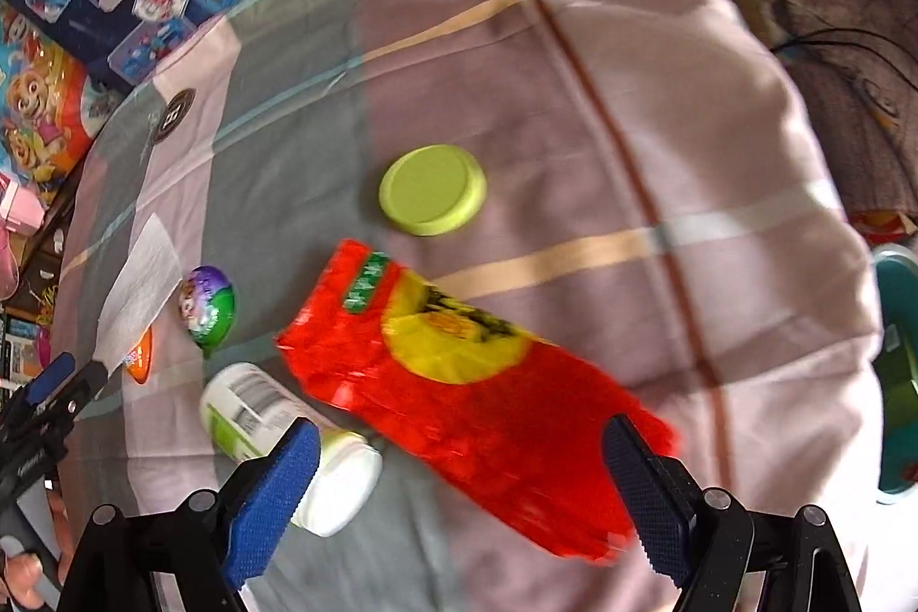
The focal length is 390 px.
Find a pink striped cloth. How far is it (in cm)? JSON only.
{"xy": [593, 98], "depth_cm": 20.2}
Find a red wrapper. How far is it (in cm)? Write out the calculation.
Pixel: (467, 389)
Edge pixels: (433, 470), (525, 331)
Apparent span = √((525 - 433)² + (470 - 331)²) = 167 px
Actual span ≈ 7.7 cm
Depth = focal length × actual span / apparent span = 390 × 7.7 / 167 = 18.0 cm
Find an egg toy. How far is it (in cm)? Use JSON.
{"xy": [208, 304], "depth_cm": 21.6}
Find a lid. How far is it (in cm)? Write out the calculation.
Pixel: (432, 188)
Edge pixels: (385, 214), (481, 166)
Apparent span = √((481 - 385)² + (214 - 166)²) = 107 px
Actual span ≈ 5.9 cm
Depth = focal length × actual span / apparent span = 390 × 5.9 / 107 = 21.5 cm
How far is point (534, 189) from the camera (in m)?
0.20
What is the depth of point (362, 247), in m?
0.21
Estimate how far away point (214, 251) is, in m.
0.25
